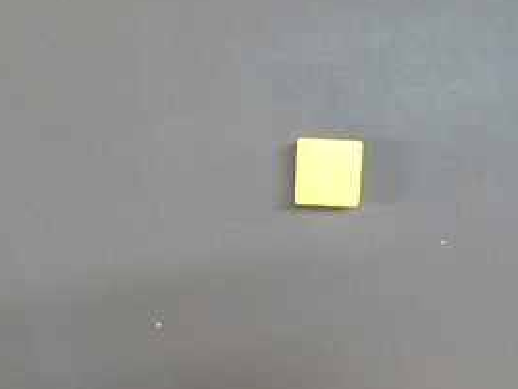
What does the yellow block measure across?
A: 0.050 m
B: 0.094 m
A: 0.050 m
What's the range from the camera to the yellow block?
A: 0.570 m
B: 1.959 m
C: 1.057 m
A: 0.570 m
